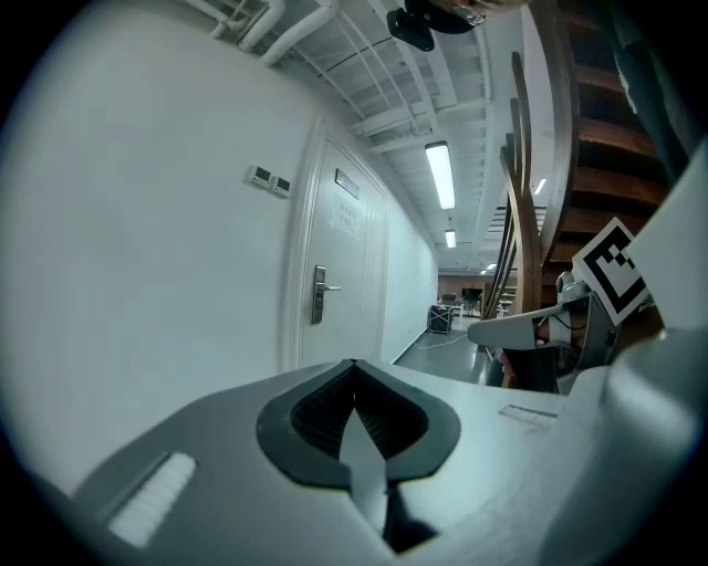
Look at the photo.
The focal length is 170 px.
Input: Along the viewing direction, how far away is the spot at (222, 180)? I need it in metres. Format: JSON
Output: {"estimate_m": 0.46}
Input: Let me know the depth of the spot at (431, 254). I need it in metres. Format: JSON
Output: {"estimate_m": 3.99}
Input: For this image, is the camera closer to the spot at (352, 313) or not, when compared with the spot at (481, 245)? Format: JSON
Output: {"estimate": true}
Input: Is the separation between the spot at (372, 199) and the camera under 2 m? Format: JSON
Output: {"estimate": true}
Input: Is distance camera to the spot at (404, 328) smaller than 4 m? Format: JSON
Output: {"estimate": true}
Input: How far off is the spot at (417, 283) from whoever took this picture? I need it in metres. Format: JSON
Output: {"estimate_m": 2.79}
